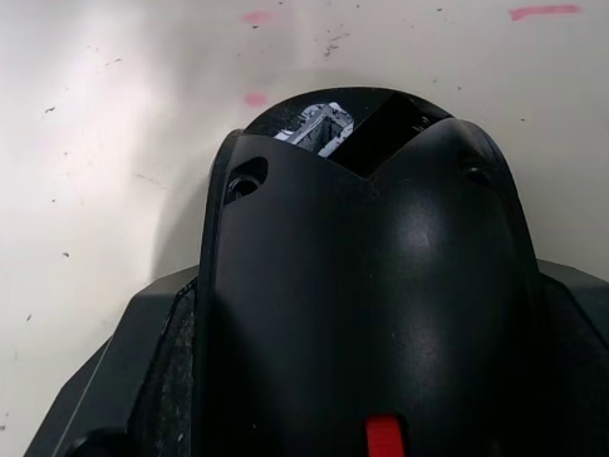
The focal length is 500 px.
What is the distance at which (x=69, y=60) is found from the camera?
154 mm

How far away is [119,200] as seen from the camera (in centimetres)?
12.6

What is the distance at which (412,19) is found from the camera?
15.6cm

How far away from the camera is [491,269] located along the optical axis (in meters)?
0.08

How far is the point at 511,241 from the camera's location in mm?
84

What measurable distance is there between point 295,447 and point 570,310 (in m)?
0.04

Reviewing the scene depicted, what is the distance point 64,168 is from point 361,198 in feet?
0.28

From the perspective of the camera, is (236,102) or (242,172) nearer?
(242,172)

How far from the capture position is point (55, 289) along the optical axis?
114mm

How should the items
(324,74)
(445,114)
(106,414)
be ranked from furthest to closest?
(324,74)
(445,114)
(106,414)

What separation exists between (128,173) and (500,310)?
0.320ft

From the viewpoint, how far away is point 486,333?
0.242 ft

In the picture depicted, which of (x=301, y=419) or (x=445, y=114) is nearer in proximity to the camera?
(x=301, y=419)

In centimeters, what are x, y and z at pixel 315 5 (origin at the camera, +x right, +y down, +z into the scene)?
(0.4, -7.3, 16.1)

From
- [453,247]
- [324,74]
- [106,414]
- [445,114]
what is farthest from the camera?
[324,74]

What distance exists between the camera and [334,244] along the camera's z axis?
81 millimetres

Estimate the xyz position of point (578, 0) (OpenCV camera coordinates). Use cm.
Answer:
(8.9, -7.4, 15.7)

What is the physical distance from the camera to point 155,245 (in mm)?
119

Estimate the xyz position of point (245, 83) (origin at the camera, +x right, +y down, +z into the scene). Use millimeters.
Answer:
(-17, -42, 144)

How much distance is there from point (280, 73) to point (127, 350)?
103 millimetres

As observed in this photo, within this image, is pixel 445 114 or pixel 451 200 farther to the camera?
pixel 445 114

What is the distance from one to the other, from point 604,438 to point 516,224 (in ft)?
0.12
